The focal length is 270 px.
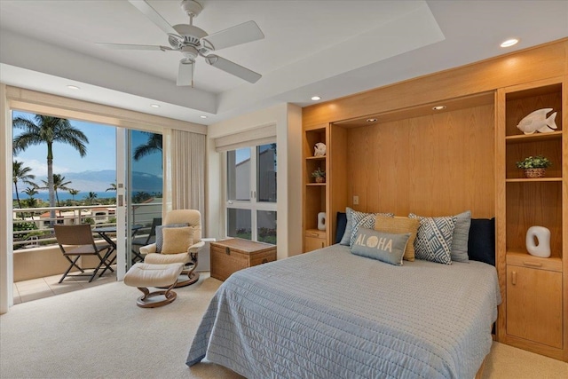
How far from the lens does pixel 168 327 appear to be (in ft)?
8.29

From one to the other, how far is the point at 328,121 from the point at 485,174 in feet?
5.74

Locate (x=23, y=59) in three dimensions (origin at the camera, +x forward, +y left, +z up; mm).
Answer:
(2377, 2314, 1151)

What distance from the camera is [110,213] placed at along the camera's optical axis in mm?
5297

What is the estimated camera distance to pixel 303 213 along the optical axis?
364 cm

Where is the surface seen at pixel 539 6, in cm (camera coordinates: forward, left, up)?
(160, -153, 109)

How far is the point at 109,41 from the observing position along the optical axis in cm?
245

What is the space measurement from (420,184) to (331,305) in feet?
6.80

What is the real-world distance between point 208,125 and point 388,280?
3.89 meters

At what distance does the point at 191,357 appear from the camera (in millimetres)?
1955

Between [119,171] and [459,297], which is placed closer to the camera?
[459,297]

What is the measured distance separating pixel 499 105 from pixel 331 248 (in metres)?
1.98

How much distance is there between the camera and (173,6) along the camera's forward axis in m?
1.96

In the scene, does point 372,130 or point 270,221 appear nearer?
point 372,130

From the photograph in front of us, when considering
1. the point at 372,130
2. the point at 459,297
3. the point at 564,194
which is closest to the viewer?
the point at 459,297

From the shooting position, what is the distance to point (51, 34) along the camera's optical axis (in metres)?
2.34

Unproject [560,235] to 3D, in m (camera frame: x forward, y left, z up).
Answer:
(2.23, -2.30, -0.38)

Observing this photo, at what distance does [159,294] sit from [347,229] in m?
2.36

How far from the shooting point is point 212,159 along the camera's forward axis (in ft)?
15.5

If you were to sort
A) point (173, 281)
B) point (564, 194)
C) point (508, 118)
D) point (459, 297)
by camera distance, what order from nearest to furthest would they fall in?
point (459, 297), point (564, 194), point (508, 118), point (173, 281)

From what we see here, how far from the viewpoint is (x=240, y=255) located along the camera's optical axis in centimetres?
348

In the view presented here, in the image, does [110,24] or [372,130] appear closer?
[110,24]

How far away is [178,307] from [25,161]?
5.46 metres
